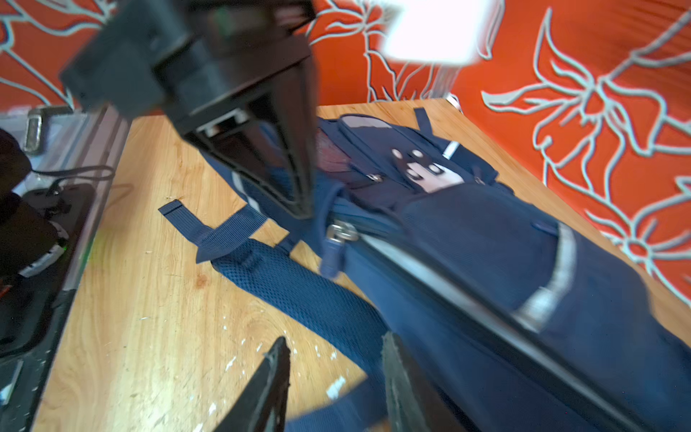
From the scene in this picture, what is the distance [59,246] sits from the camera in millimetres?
265

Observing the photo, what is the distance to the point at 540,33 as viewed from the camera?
459 mm

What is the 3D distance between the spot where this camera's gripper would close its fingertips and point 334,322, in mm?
164

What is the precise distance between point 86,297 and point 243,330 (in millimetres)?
164

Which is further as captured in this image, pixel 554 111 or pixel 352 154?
pixel 554 111

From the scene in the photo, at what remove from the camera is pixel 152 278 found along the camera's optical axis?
267mm

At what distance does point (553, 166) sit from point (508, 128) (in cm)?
12.2

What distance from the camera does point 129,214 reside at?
0.316 m

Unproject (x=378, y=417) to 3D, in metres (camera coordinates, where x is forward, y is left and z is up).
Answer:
(0.208, -0.035, -0.169)

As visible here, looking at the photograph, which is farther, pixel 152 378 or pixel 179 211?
pixel 179 211

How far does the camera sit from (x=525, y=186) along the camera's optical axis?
0.453 meters

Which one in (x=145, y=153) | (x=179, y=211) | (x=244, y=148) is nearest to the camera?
(x=244, y=148)

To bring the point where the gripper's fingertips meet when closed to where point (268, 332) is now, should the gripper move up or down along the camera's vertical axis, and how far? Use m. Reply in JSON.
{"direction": "down", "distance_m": 0.068}

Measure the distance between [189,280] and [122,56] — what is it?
0.825 ft

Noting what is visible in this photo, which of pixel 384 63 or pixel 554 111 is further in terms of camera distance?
pixel 384 63

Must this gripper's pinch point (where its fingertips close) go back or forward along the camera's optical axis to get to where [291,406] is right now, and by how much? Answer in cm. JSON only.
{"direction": "forward", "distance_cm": 11.7}

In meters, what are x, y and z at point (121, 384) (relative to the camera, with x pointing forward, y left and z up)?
(0.208, 0.186, -0.142)

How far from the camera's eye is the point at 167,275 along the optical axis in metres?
0.271

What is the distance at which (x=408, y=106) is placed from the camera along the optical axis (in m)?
0.610

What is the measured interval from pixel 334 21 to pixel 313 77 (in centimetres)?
48.1

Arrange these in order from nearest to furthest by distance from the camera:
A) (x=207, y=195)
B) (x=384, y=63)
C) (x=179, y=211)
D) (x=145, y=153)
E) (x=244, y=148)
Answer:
(x=244, y=148)
(x=179, y=211)
(x=207, y=195)
(x=145, y=153)
(x=384, y=63)

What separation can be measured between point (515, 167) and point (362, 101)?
1.256 feet

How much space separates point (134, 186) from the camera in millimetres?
346

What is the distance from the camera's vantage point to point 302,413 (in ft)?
0.683

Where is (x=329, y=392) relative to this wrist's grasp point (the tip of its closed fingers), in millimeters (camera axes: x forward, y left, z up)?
(126, 6, -107)

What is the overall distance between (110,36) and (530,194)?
558 millimetres

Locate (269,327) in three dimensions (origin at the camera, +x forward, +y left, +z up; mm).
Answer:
(249, 70, -115)
